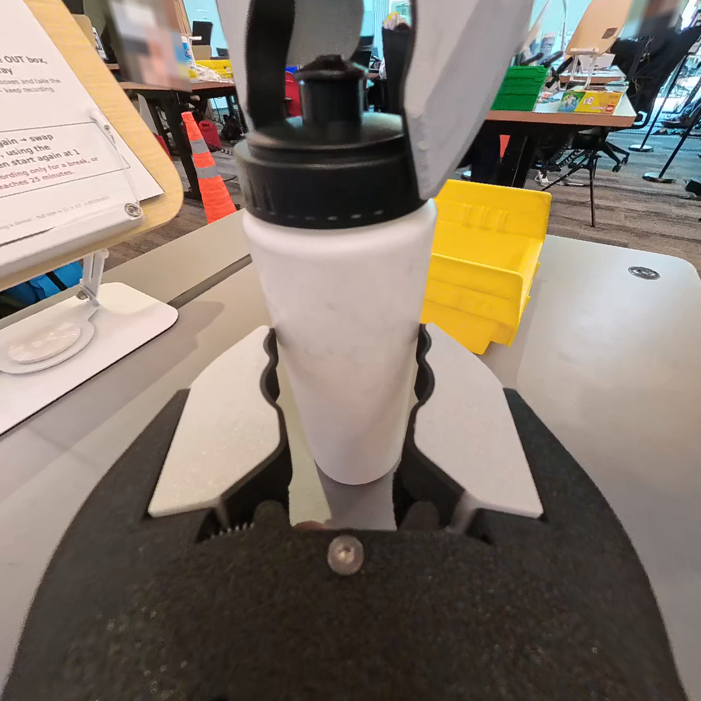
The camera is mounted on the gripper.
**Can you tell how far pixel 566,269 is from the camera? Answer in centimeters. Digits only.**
42.0

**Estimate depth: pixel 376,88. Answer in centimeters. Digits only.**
355.3

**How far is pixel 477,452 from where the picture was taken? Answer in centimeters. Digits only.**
7.1

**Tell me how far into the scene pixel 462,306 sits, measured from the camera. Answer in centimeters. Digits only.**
27.1

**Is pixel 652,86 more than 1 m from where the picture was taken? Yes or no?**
Yes

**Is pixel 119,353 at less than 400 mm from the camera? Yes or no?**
Yes

